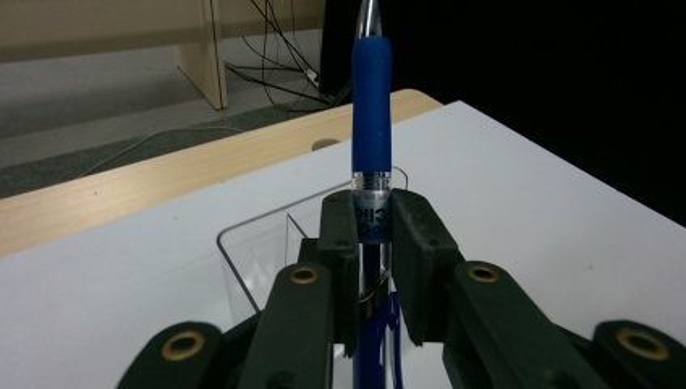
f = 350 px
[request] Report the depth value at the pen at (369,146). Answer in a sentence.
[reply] The depth is 3.3 in.
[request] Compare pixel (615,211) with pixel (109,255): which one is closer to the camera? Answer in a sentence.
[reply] Pixel (109,255) sits closer.
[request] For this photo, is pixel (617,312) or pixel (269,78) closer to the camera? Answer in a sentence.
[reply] Pixel (617,312) is the nearer one.
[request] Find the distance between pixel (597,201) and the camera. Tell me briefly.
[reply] Looks like 16.2 in.
